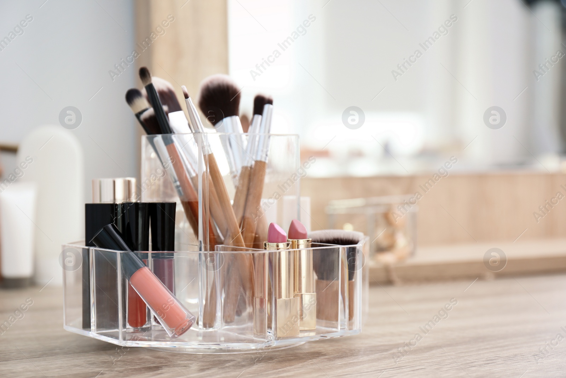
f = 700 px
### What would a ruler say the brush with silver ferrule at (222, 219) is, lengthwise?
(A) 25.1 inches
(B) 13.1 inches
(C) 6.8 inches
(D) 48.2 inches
C

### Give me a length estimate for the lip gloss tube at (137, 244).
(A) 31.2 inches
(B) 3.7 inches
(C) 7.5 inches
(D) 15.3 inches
B

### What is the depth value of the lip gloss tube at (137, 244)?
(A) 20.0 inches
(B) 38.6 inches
A

